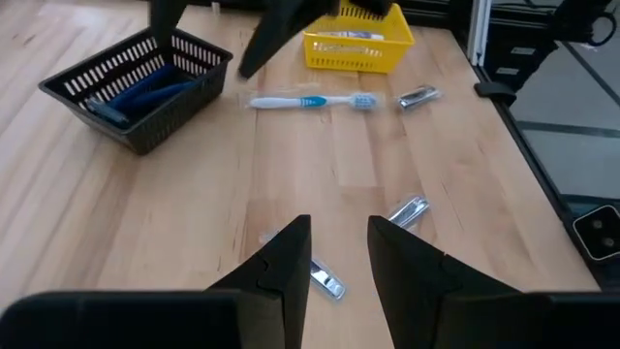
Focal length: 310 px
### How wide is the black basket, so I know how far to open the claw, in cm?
Probably around 16.1 cm.

